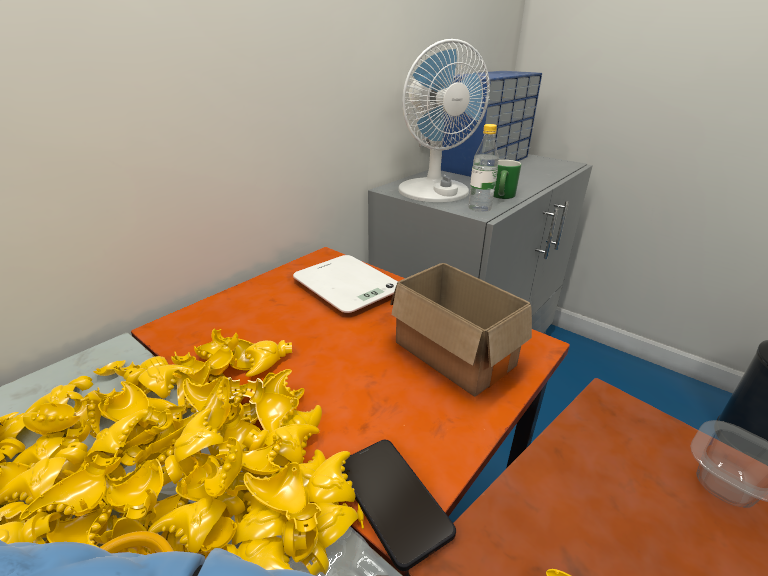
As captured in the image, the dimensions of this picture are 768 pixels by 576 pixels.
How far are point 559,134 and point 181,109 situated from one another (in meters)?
1.479

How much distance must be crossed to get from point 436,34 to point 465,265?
73.1 cm

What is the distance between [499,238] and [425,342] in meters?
0.510

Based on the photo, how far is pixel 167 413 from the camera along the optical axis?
1.865ft

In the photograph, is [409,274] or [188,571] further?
[409,274]

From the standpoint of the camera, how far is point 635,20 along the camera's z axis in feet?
4.766

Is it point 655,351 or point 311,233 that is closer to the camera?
point 311,233

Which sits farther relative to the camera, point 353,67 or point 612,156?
point 612,156

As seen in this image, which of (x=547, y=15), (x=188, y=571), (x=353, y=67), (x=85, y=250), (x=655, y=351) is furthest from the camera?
(x=655, y=351)

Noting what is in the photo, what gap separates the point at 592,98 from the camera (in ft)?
5.322

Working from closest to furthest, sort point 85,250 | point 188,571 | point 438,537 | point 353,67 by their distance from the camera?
point 188,571 → point 438,537 → point 85,250 → point 353,67

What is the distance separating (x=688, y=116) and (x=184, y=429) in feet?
5.792

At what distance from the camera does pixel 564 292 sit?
1.996 metres

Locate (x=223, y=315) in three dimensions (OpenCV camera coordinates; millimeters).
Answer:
(-331, 57, 879)

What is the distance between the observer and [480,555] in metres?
0.474

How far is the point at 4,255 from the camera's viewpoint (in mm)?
675

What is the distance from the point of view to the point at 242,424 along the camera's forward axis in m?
0.604

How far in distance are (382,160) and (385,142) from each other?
53mm

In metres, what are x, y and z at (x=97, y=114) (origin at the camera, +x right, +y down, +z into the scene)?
(-0.476, -0.288, 0.708)

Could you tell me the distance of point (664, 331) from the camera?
1.776 metres

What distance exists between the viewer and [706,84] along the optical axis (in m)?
1.398

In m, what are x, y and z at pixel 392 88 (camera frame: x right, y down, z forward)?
(0.025, -0.578, 1.234)

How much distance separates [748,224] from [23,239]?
6.566 feet
